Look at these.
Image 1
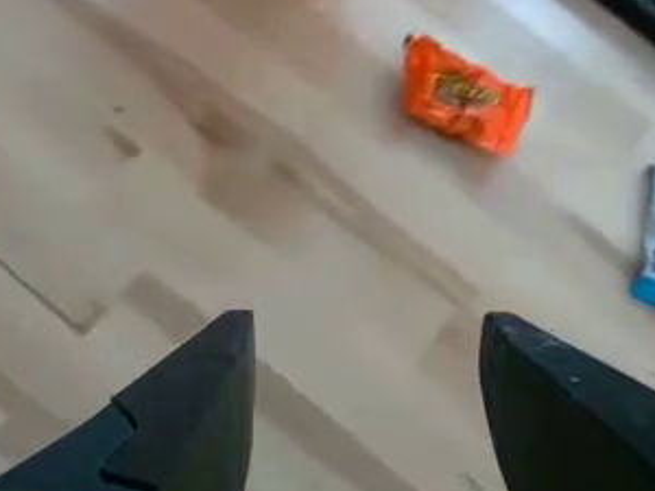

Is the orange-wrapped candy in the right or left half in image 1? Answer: right
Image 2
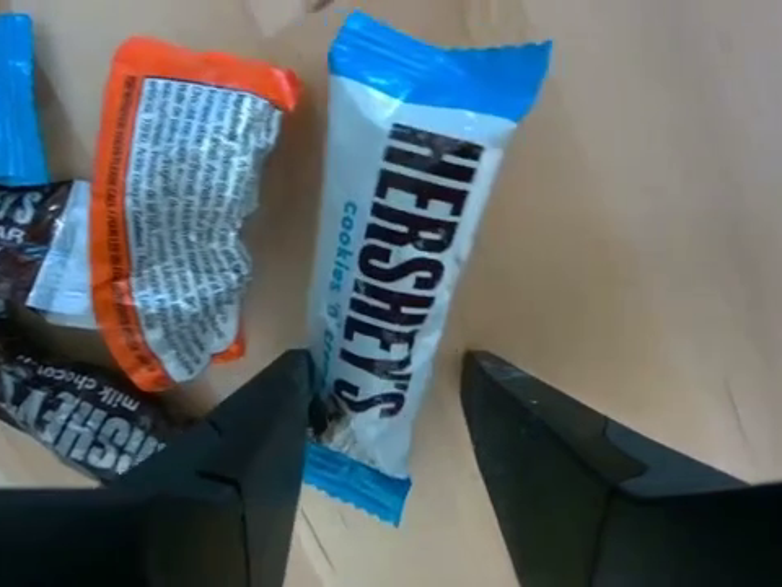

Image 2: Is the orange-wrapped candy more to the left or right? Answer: left
